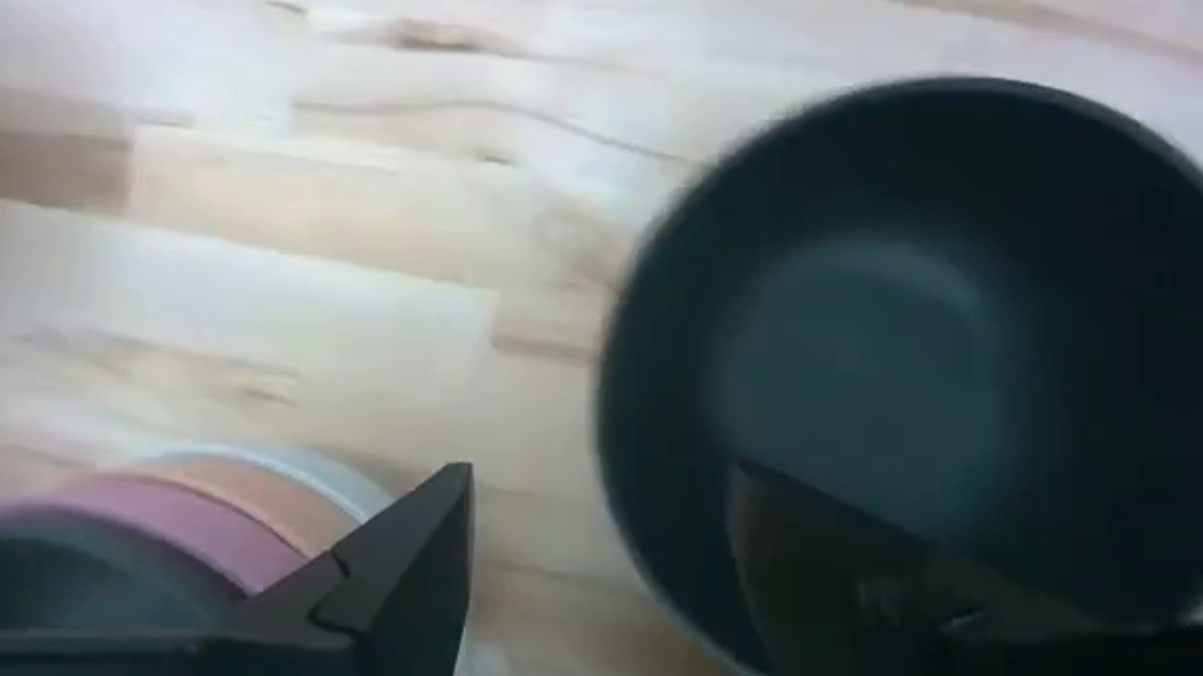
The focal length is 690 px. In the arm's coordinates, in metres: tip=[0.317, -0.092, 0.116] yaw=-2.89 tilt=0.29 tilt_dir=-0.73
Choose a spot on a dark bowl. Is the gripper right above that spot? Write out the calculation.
Dark bowl: pixel (909, 321)
Spot straight below the gripper: (619, 415)
Offset right in the image ≈ 0.084 m
Offset up in the image ≈ 0.022 m
Image right, in the arm's axes = (cos(yaw), sin(yaw)) = (cos(-2.89), sin(-2.89)) = (-0.969, -0.249)
Image up, in the arm's axes = (-sin(yaw), cos(yaw)) = (0.249, -0.969)
Move = offset right × image right + offset up × image up = 0.084 × (-0.969, -0.249) + 0.022 × (0.249, -0.969) = (-0.076, -0.042) m
New position = tip + move = (0.317, -0.092) + (-0.076, -0.042) = (0.241, -0.134) m
Distance to move = √((-0.076)² + (-0.042)²) = 0.087 m
Lined up (within 0.02 m)? 0.087 ≥ 0.02, so no
